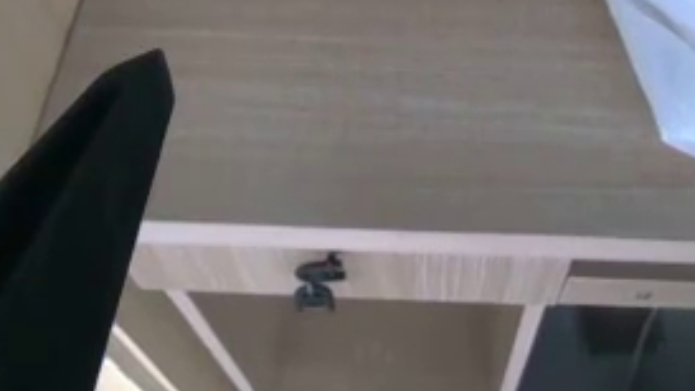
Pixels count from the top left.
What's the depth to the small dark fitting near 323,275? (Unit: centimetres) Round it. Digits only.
49
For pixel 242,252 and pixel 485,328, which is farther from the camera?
pixel 485,328
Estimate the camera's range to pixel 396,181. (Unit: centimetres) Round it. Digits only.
46
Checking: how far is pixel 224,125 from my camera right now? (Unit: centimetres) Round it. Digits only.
49
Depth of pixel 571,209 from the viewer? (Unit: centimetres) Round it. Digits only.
45
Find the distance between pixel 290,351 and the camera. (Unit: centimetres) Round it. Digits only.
102
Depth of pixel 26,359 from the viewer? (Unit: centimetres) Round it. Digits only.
9
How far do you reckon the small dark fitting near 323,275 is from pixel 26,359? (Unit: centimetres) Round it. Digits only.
41
